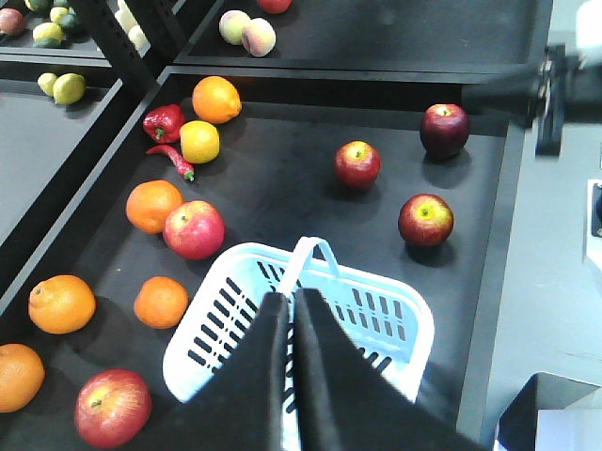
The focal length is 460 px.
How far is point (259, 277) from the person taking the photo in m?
0.631

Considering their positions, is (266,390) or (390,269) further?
(390,269)

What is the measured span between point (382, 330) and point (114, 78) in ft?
2.846

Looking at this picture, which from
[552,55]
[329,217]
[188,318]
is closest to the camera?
[552,55]

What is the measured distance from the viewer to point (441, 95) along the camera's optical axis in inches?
31.59

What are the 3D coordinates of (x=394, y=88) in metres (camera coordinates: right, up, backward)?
(0.190, 0.208, -0.828)

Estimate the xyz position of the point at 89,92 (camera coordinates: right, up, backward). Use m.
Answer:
(-0.486, 0.281, -1.162)

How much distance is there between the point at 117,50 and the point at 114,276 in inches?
17.27

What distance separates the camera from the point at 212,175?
89.6 centimetres

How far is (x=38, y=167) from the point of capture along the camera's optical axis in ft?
3.460

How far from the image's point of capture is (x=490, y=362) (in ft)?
1.715

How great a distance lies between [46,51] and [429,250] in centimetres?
105.6

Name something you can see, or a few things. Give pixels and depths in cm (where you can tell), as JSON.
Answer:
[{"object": "round orange", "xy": [152, 206], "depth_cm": 78.3}, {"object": "curved hoop handle", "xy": [298, 261]}, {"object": "bright red apple", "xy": [195, 230], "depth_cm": 72.2}, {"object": "pale blue slotted plastic basket", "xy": [212, 329]}]

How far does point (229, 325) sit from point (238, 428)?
0.576 metres

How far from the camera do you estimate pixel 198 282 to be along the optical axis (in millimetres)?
757

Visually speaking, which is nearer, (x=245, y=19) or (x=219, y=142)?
(x=219, y=142)

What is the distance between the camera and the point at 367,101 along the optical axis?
87.1 cm

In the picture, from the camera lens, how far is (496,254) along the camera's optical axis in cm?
58.7
